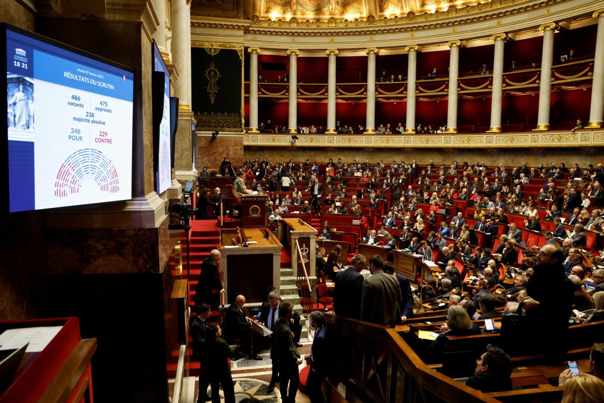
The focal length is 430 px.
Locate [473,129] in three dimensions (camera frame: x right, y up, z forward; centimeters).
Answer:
(1097, 459, 2758)

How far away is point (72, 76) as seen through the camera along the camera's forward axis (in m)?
2.66

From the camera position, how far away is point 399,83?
27893mm

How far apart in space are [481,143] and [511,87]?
3.85 metres

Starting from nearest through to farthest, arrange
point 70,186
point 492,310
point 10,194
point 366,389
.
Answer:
point 10,194 → point 70,186 → point 366,389 → point 492,310

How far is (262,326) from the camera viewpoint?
7735mm

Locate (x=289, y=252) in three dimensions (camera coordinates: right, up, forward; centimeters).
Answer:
(-37, -154, 1306)

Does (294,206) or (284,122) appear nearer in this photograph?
(294,206)

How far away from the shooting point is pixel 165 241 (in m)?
3.76

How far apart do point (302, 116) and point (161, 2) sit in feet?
87.8

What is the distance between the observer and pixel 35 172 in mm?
2399

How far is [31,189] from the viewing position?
2.38m

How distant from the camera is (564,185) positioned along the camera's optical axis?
56.3ft

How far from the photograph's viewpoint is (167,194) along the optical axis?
609 centimetres

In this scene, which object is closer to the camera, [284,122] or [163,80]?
[163,80]

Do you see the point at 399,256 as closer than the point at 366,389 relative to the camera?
No

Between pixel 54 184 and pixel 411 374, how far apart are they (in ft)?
9.25

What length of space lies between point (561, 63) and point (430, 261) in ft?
57.6

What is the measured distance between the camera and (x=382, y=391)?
396cm

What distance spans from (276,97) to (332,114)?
13.8 feet

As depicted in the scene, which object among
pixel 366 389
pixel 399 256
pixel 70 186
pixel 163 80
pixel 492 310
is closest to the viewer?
pixel 70 186

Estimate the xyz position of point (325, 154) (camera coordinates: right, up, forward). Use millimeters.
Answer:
(1525, 3062, 28023)

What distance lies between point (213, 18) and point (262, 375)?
74.4 feet
